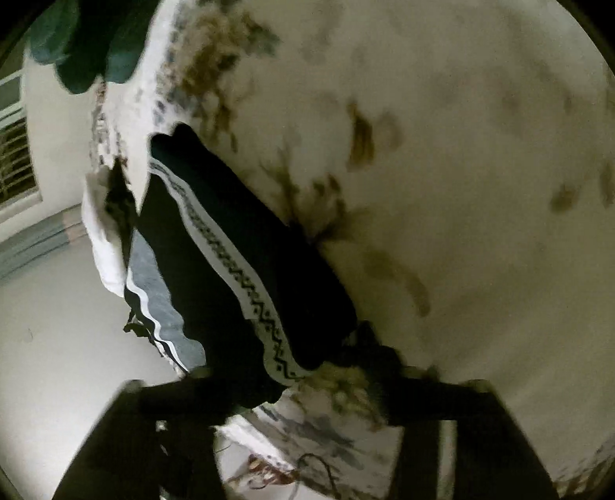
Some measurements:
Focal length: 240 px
- the spot at pixel column 105, row 236 distance from the spot at pixel column 101, row 221 (cm): 4
- lens-to-spot at pixel column 105, row 236 distance (cm): 39
- the spot at pixel column 101, row 221 z-depth (cm): 38
- the spot at pixel column 98, row 325 distance from lens (cm): 131
- estimated 3D distance, the spot at pixel column 98, row 325 to the spot at pixel column 101, row 219 (cm): 164
- the spot at pixel column 101, row 219 depth value (cm): 38
